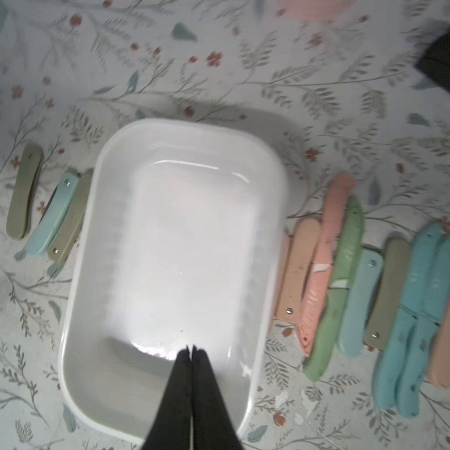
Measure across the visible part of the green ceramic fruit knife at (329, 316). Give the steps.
Actual span ≈ 16.9 cm
Edges: (313, 380), (360, 204)
Span in pixels = √((360 − 313)² + (380 − 204)²) = 182 px
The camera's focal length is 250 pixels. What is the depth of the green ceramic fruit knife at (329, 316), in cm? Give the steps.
Depth = focal length × actual span ÷ span in pixels = 250 × 16.9 ÷ 182 = 23.2 cm
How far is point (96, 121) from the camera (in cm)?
29.2
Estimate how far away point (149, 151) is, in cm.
27.5
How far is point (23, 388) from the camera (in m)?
0.281
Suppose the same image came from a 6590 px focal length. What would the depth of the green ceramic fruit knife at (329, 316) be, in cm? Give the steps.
Depth = focal length × actual span ÷ span in pixels = 6590 × 16.9 ÷ 182 = 611.9 cm
